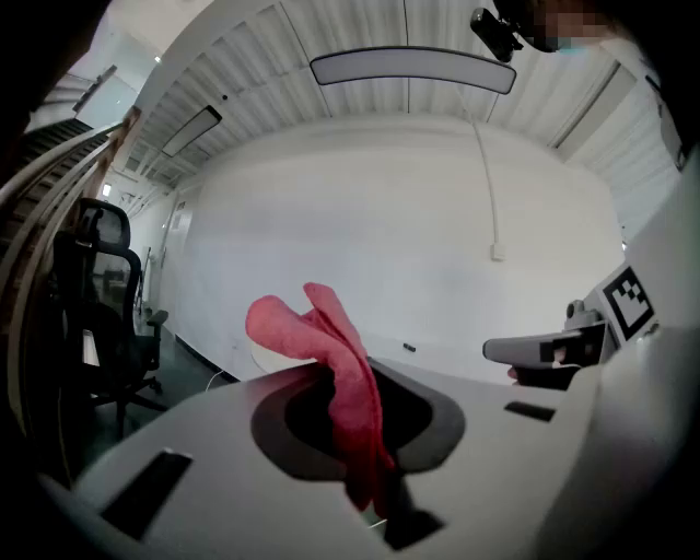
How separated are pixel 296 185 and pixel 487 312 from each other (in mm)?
1571

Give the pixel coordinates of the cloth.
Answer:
(318, 334)

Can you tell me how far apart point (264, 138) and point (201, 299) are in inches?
75.16

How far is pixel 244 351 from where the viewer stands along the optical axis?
1.122 meters

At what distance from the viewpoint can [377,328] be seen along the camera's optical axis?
906mm

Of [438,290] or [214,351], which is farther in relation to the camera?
[214,351]

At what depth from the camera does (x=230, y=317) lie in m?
1.197

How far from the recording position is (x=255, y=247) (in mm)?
1199

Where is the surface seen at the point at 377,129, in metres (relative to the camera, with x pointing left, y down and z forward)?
(-0.215, -1.225, 1.066)

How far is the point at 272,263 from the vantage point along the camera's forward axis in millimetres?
1135

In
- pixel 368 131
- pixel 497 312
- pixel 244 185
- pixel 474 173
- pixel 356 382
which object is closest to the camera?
pixel 356 382

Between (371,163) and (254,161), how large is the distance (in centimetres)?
130.0

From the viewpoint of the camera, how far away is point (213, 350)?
1.224m

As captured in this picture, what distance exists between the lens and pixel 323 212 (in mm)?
1080

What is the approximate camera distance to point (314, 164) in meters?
1.161

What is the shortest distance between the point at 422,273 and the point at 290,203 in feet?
3.508

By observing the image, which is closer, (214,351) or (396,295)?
(396,295)

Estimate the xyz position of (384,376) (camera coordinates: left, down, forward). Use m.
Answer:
(-0.017, 0.051, 0.077)
